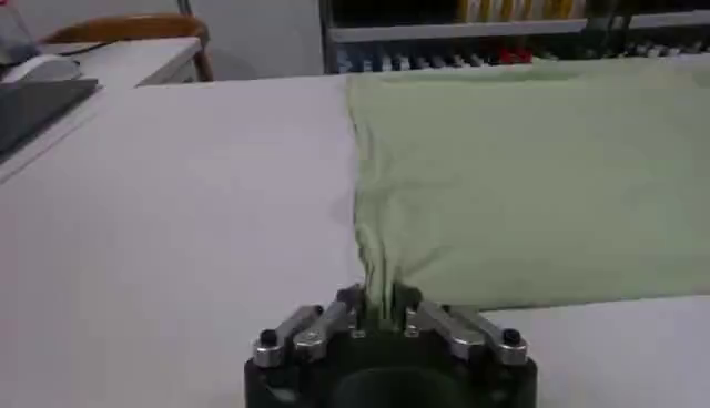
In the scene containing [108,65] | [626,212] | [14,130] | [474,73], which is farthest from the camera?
[108,65]

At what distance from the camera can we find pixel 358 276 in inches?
9.74

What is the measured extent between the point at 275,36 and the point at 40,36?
1090 millimetres

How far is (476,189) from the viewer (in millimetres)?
327

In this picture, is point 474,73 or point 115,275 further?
point 474,73

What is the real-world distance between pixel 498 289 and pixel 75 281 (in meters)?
0.29

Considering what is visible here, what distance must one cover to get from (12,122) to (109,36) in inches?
47.45

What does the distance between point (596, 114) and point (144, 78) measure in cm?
70.8

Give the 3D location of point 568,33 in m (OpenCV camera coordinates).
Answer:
(0.803, -0.662, 1.373)

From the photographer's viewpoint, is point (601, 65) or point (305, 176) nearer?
point (305, 176)

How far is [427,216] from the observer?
0.970ft

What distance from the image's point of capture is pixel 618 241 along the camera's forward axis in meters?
0.27

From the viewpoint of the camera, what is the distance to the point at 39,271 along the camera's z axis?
26.0cm

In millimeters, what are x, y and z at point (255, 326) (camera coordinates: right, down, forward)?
(-60, 70, 218)

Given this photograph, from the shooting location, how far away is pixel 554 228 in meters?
0.28

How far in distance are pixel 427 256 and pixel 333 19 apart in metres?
1.23

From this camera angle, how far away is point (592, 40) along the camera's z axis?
1258 mm

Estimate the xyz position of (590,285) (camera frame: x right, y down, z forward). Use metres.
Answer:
(0.152, 0.050, 0.235)

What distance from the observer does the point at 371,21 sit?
1237 mm

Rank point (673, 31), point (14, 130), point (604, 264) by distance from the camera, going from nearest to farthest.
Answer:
1. point (604, 264)
2. point (14, 130)
3. point (673, 31)

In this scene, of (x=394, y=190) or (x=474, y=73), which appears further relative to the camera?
(x=474, y=73)

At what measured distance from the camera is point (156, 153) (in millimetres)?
403
